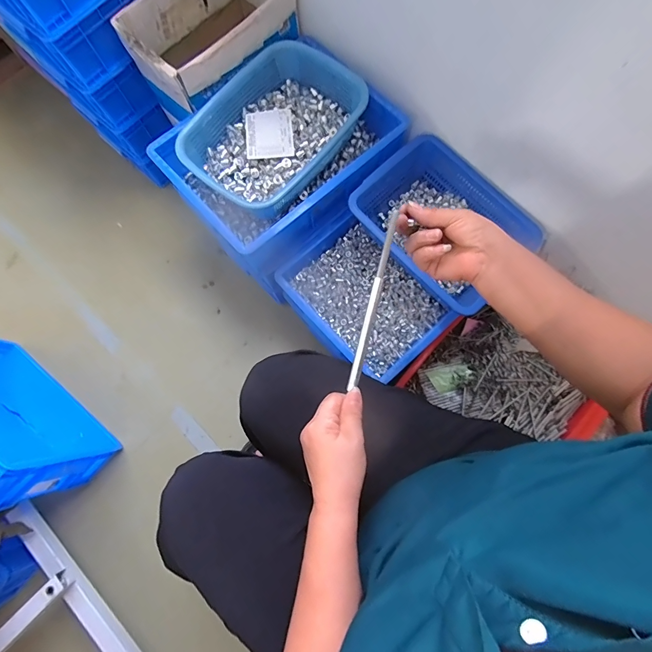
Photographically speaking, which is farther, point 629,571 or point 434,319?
point 434,319

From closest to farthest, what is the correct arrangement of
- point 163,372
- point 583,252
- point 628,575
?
point 628,575 → point 583,252 → point 163,372

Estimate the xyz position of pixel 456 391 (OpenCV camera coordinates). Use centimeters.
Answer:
(26.2, 13.3, 73.8)

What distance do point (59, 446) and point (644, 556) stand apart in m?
1.029

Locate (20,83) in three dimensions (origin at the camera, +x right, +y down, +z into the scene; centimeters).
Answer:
(-98.7, -78.5, 118.5)

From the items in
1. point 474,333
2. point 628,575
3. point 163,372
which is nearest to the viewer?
point 628,575

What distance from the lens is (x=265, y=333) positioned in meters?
0.935

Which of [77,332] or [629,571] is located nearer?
[629,571]

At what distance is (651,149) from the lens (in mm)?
464

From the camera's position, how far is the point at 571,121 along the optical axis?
521 mm

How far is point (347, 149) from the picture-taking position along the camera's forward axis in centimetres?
75.3

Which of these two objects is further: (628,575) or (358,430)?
(358,430)

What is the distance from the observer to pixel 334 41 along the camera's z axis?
732mm

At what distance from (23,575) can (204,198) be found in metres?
0.840

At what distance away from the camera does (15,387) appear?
87.6 centimetres

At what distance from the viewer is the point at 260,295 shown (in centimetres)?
96.0

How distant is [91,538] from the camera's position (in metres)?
0.826

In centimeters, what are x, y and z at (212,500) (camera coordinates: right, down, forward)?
(-12.5, 19.3, 40.5)

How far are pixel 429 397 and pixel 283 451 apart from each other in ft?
1.274

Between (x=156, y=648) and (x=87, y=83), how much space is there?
1159 mm

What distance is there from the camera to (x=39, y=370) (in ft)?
2.933

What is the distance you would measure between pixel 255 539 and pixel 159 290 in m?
0.724

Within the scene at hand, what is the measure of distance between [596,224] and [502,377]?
30.8 cm
